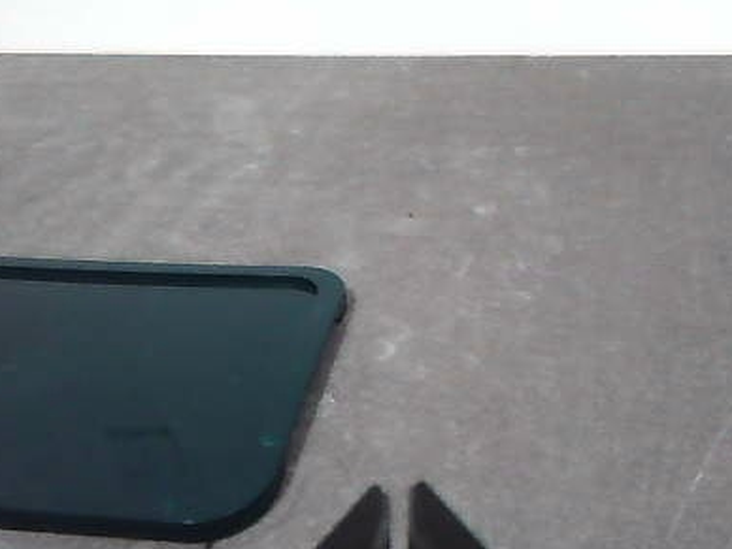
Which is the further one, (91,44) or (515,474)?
(91,44)

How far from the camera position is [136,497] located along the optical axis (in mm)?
288

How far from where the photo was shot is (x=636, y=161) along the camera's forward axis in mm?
511

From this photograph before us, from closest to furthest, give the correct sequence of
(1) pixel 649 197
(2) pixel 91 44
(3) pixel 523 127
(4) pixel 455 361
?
(4) pixel 455 361 → (1) pixel 649 197 → (3) pixel 523 127 → (2) pixel 91 44

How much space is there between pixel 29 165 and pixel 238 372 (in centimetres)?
29.3

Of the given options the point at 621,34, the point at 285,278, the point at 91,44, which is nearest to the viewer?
the point at 285,278

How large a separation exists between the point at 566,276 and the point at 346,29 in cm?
38.7

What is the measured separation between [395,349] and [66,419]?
0.434 feet

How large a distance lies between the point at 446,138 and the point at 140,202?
198 mm

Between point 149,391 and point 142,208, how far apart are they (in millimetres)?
181

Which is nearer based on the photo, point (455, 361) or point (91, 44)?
point (455, 361)

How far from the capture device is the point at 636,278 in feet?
1.297

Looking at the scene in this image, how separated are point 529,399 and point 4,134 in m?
0.448

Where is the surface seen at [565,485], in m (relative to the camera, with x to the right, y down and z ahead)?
(0.068, 0.072, 0.285)

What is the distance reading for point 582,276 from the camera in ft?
1.312

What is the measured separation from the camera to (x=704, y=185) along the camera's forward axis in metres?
0.474

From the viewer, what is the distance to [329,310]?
0.376 meters

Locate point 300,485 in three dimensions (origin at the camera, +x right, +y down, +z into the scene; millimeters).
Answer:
(-23, 73, 293)

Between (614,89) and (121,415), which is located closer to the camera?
(121,415)

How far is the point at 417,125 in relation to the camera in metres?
0.582

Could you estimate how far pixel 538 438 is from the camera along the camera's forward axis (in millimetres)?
305

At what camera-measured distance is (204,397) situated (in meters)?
0.334

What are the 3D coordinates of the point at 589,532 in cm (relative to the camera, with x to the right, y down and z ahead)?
(7.1, 8.2, 26.6)
